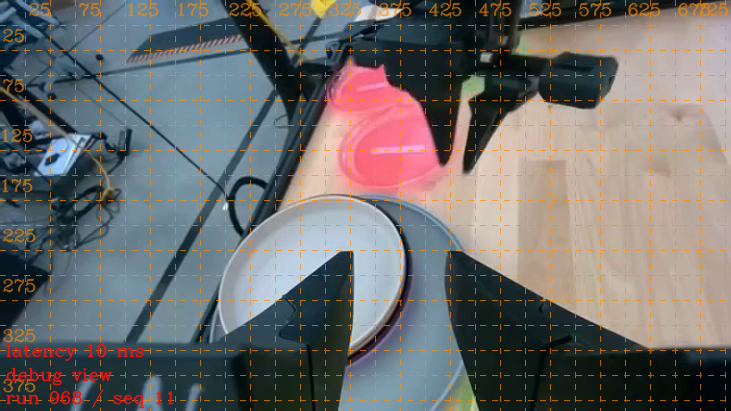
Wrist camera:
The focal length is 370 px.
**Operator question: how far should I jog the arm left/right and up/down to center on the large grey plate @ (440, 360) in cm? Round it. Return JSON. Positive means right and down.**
{"right_cm": 5, "down_cm": 17}

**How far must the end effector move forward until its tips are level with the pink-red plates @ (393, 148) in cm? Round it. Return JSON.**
{"estimate_cm": 40}

